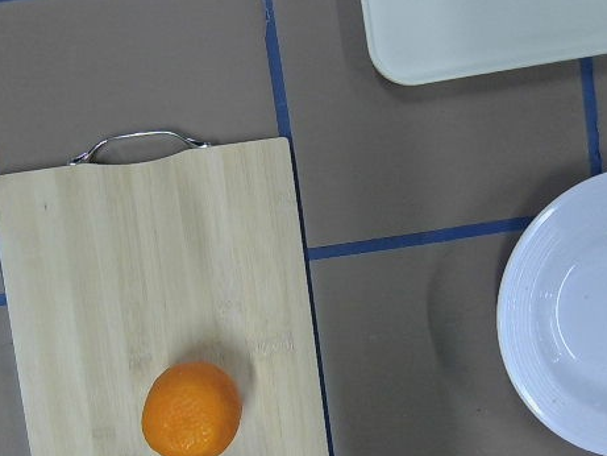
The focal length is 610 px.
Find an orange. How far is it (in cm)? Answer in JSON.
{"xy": [191, 409], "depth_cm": 42.1}
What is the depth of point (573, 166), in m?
0.485
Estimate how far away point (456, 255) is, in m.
0.491
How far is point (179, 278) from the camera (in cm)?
48.4
